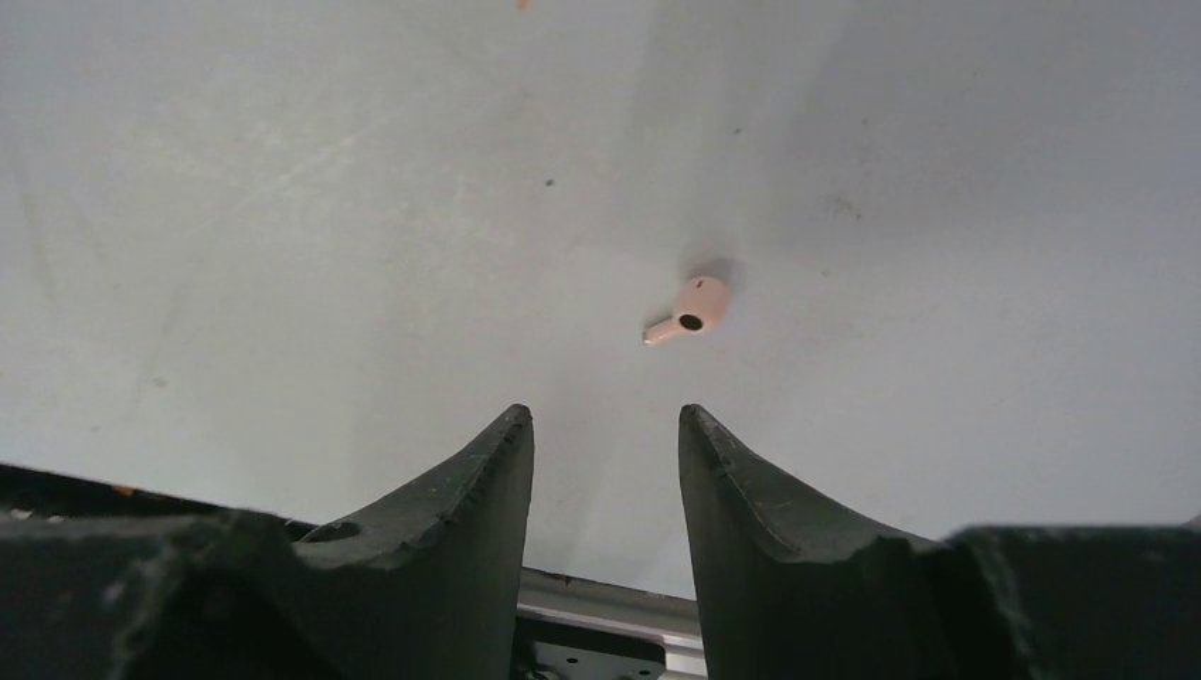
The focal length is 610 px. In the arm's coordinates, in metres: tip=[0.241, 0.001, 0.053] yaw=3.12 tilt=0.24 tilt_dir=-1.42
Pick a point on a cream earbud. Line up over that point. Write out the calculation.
Cream earbud: pixel (703, 301)
Going straight down, the gripper lands at: (610, 301)
Error right in the image ≈ 0.028 m
Error up in the image ≈ 0.006 m
Image right, in the arm's axes = (cos(yaw), sin(yaw)) = (cos(3.12), sin(3.12)) = (-1.000, 0.022)
Image up, in the arm's axes = (-sin(yaw), cos(yaw)) = (-0.022, -1.000)
Move = error right * image right + error up * image up = 0.028 * (-1.000, 0.022) + 0.006 * (-0.022, -1.000) = (-0.028, -0.005) m
New position = tip + move = (0.241, 0.001) + (-0.028, -0.005) = (0.213, -0.004) m
Length of the move = sqrt((-0.028)^2 + (-0.005)^2) = 0.028 m
Lined up to begin with (within 0.02 m)? 0.028 >= 0.02, so no
